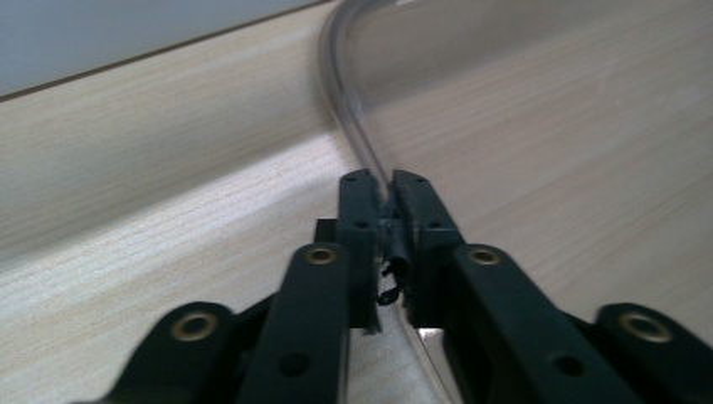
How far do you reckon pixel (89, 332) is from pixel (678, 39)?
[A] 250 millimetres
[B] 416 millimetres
[A] 250 millimetres
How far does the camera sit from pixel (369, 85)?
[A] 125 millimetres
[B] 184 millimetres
[A] 125 millimetres
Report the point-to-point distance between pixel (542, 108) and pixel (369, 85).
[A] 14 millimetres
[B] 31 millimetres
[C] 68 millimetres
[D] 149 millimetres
[C] 68 millimetres
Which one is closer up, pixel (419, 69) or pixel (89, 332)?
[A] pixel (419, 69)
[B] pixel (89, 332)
[B] pixel (89, 332)
